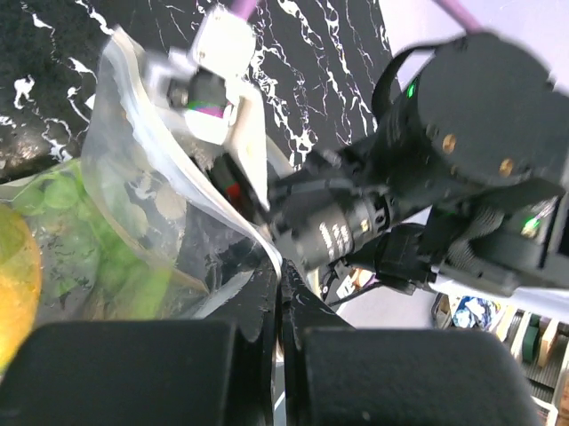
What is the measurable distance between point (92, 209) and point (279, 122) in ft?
0.759

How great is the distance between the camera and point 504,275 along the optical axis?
0.642 feet

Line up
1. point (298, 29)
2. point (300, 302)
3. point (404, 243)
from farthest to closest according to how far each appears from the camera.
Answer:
1. point (404, 243)
2. point (298, 29)
3. point (300, 302)

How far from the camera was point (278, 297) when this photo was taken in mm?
98

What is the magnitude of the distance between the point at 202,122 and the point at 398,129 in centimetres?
8.1

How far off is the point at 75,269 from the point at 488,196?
0.268 metres

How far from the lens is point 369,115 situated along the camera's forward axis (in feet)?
1.742

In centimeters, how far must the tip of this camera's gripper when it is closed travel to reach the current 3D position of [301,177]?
5.6

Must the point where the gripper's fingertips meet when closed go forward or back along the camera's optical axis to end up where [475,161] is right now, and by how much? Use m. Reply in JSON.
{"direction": "back", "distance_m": 0.021}

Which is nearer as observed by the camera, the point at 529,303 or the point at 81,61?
the point at 81,61

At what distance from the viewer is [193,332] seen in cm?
3.4

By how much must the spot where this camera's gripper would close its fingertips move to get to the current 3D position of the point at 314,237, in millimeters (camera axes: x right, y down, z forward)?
(17, -8, 30)

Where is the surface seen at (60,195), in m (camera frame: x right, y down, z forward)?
(-0.160, -0.015, 0.243)

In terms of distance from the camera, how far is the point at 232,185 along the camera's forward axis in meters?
0.163

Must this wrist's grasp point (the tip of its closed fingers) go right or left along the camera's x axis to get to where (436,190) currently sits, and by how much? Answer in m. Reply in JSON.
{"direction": "right", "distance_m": 0.065}

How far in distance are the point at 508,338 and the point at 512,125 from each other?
421.7 centimetres

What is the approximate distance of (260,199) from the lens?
0.159m

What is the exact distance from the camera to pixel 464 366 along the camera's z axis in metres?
0.032

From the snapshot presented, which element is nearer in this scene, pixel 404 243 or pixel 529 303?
pixel 529 303

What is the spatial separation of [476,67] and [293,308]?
0.114 meters

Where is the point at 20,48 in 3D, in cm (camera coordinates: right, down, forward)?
(-18.2, -11.6, 23.6)

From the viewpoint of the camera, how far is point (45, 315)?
24.1 centimetres

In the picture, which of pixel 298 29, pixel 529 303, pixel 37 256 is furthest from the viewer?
pixel 298 29

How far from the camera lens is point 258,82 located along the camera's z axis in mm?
378

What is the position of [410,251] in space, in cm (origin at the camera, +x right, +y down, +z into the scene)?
(15.4, 4.4, 42.8)

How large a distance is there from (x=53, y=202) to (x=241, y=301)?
21.5 centimetres

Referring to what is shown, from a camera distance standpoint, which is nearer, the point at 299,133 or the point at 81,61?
the point at 81,61
